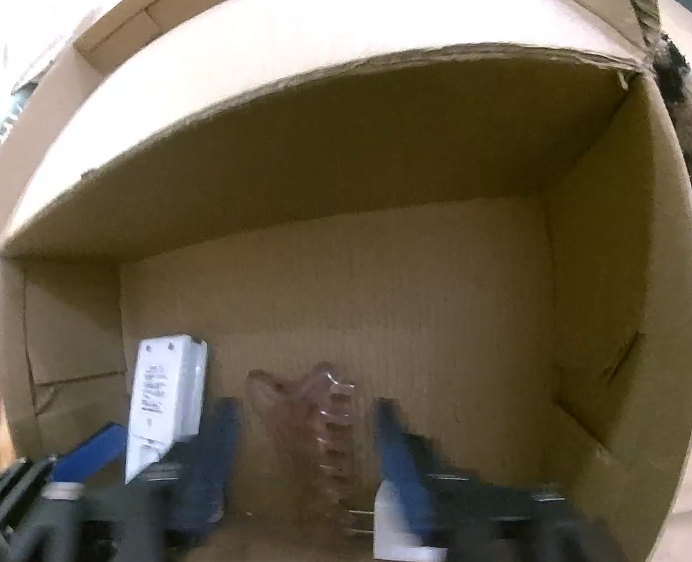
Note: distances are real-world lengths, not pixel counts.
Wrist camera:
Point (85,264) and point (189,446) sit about 17 centimeters from each other.
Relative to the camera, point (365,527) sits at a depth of 14 centimeters.
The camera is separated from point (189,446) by 8 centimeters.
